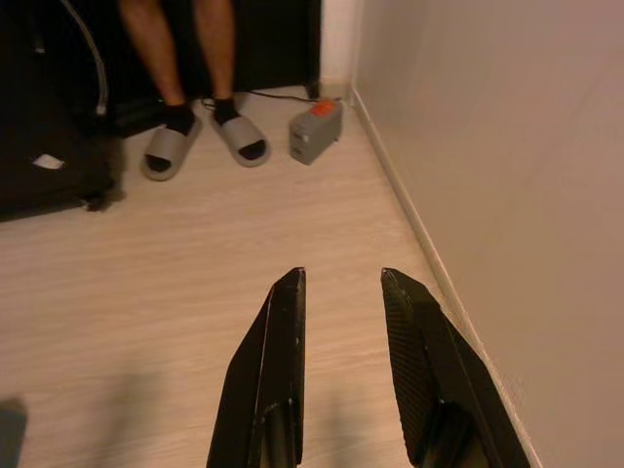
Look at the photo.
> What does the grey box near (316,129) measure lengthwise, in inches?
Roughly 7.8 in
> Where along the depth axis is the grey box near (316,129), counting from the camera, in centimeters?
Roughly 108.9 cm
